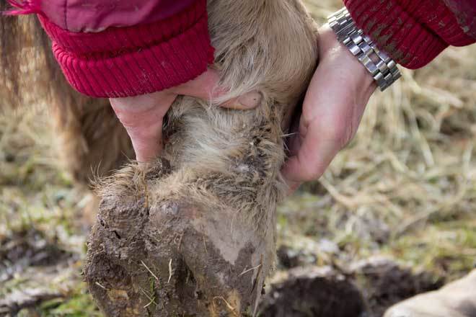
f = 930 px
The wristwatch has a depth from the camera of 23.1 inches.
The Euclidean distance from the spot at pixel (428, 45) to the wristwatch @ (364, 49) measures 1.6 inches.
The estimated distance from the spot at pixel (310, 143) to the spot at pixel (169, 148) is 3.5 inches.
